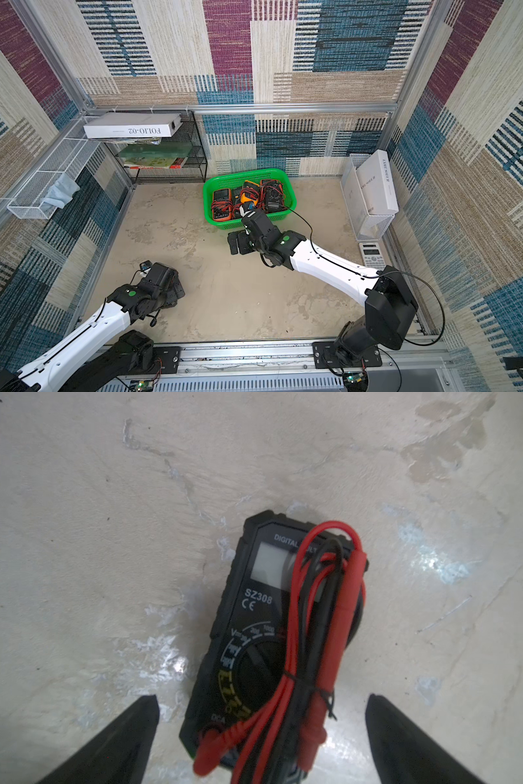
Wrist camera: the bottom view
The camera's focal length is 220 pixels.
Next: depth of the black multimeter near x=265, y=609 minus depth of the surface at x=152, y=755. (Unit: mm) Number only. -23
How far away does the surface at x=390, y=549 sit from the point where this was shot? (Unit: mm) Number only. 133
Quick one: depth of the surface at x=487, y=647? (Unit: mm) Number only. 135
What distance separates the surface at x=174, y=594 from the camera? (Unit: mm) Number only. 129
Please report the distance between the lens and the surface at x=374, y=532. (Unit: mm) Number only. 132
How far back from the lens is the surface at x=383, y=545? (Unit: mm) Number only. 132
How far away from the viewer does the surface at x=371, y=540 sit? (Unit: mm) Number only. 132
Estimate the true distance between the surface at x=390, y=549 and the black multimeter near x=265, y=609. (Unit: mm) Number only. 88
